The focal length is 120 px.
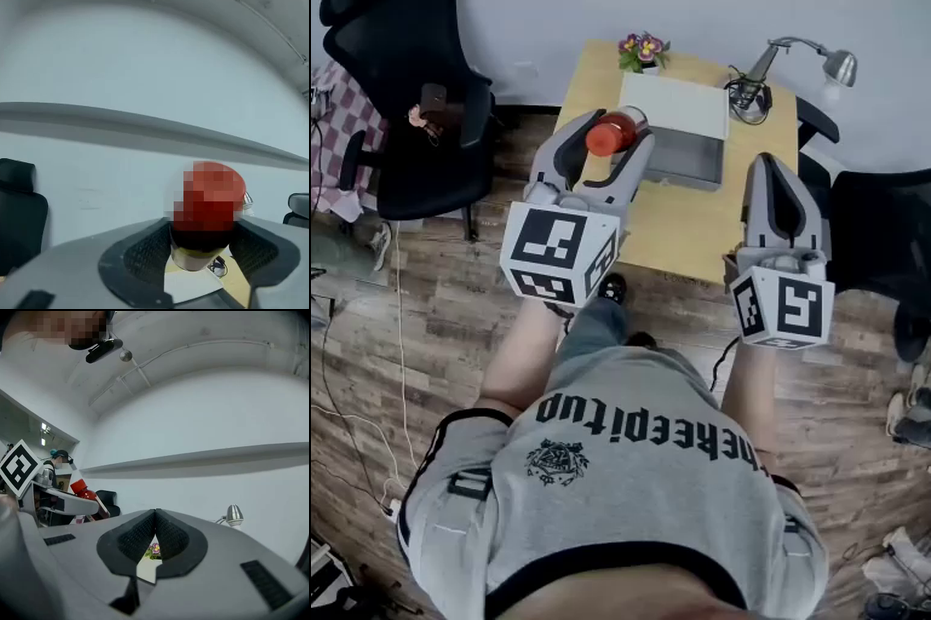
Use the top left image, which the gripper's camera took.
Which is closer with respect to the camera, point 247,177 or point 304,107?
point 247,177

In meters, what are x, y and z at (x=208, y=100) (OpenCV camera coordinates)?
(0.368, -0.401, 0.793)

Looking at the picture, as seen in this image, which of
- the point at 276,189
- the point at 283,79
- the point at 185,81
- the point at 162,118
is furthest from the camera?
the point at 283,79

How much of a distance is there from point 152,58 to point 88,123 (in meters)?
0.63

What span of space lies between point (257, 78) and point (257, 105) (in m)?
0.50

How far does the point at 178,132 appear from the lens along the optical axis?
34.53 inches

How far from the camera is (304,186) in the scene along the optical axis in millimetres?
983

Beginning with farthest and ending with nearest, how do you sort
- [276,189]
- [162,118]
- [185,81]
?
[276,189] → [185,81] → [162,118]

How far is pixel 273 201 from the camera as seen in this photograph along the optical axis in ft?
2.83

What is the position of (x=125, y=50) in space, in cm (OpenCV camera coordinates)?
(-26.6, -74.3, 79.2)

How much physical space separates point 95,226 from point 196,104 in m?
1.00

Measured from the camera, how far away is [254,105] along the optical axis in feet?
2.88

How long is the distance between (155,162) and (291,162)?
6.160 ft

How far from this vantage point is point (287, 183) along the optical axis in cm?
94.2

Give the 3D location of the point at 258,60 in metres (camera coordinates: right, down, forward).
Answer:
(1.380, -1.451, 1.122)

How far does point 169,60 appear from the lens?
0.82 metres

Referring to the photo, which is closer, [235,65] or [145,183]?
[145,183]

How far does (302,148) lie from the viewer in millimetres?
921

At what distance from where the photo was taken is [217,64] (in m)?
0.91

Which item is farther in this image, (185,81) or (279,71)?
(279,71)

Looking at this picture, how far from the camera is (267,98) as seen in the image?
3.121ft

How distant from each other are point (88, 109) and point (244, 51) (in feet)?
6.47

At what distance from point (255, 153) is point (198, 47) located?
3.992 feet
